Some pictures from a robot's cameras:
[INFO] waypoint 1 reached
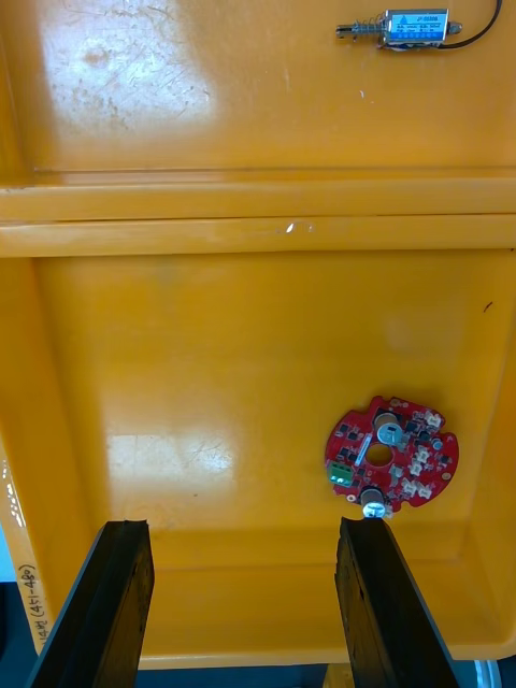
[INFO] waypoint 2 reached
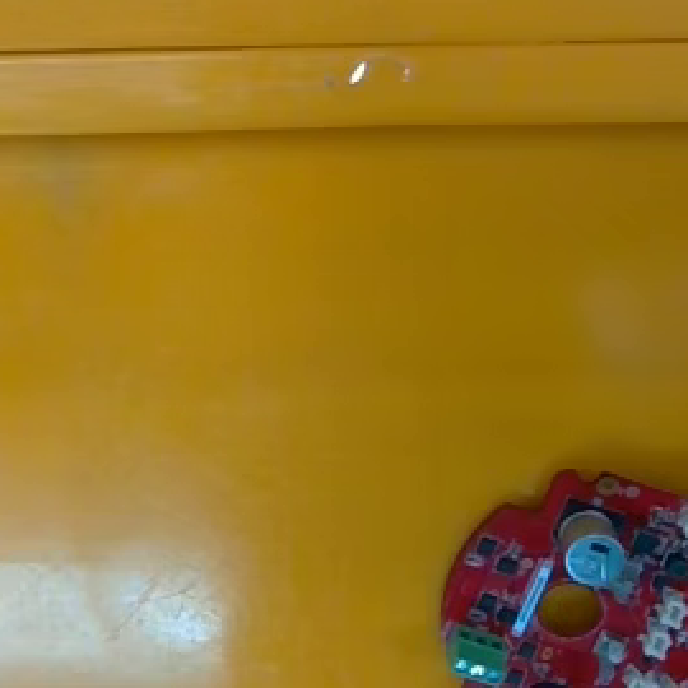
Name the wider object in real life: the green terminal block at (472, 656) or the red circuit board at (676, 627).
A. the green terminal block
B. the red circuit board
B.
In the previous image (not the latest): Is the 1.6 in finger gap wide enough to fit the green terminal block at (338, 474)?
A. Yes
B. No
A.
